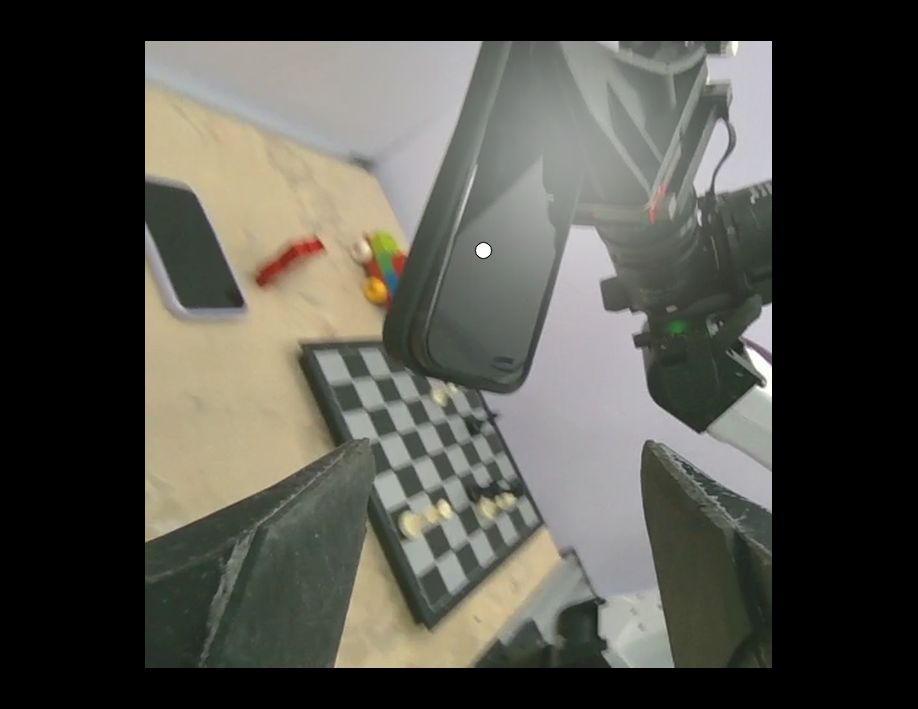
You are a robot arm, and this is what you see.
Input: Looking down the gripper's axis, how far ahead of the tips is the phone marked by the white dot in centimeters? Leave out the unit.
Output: 7.5
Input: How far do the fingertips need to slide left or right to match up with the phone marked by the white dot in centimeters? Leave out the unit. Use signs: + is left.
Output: 1.0
